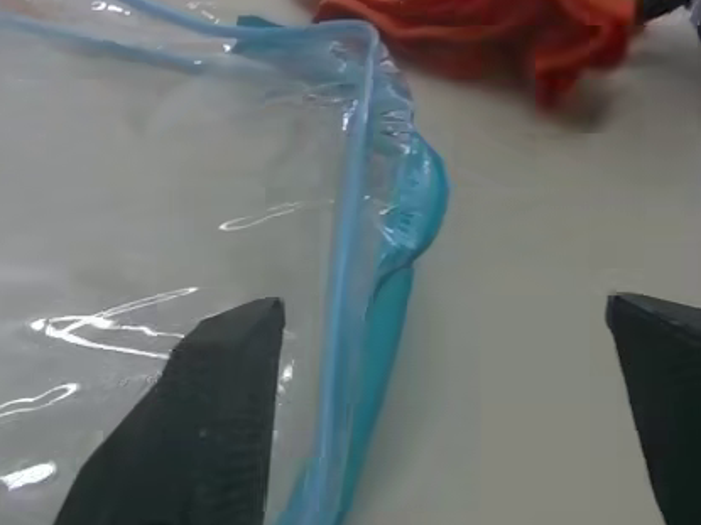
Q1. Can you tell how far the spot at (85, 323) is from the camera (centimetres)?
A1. 16.9 centimetres.

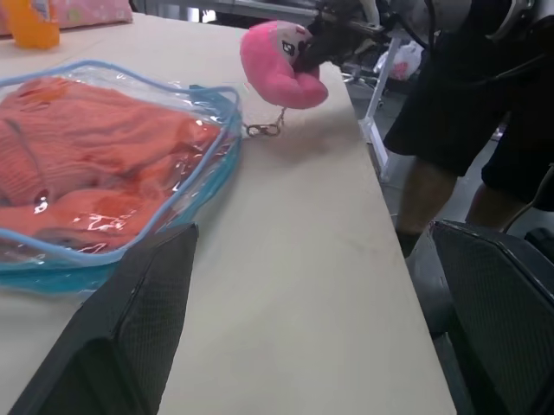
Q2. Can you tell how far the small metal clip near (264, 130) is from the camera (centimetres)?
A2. 34.5 centimetres.

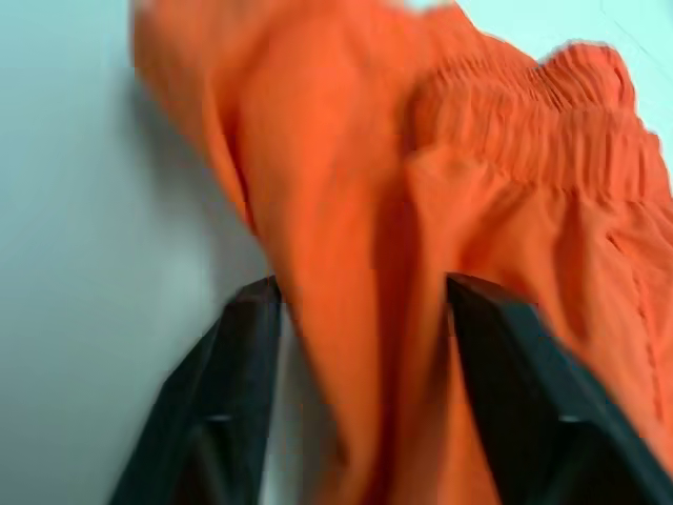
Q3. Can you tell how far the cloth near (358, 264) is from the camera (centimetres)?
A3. 9.5 centimetres.

